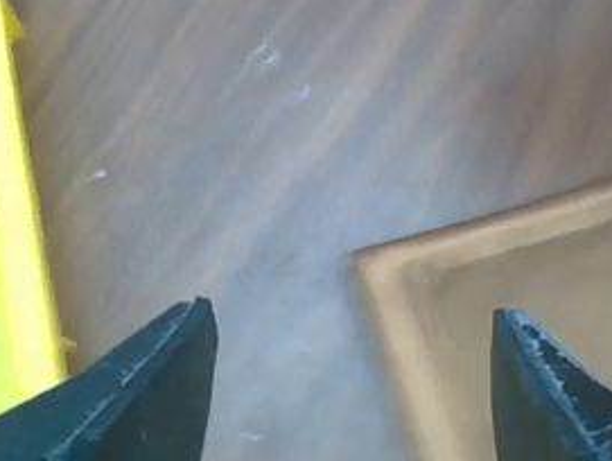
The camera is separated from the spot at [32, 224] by 272 millimetres.
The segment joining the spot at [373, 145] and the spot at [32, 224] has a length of 134 millimetres.
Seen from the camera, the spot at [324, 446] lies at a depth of 316 millimetres.
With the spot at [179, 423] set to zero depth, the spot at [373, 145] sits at 217 millimetres.
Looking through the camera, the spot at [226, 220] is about 336 millimetres away.
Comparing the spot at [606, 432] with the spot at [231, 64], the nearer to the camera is the spot at [606, 432].
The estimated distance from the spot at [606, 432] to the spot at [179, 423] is 62 millimetres.
